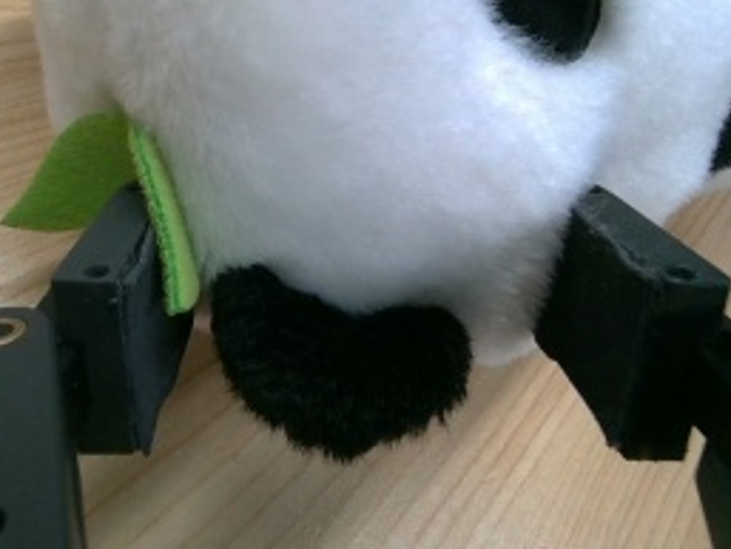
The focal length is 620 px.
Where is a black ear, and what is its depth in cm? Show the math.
Position in the image: (348, 379)
Opposite edges: (314, 448), (345, 315)
Apparent span = sqrt((345 - 314)**2 + (448 - 315)**2) = 137 px
True span ~ 1.9 cm
Distance from the camera = focal length * true span / apparent span = 620 * 1.9 / 137 = 8.6 cm
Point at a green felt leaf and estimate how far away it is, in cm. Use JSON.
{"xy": [86, 172], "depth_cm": 9.8}
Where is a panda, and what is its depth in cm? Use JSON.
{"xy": [408, 46], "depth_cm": 8.2}
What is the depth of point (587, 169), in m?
0.089
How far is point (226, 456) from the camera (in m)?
0.120
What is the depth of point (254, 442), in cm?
12.3
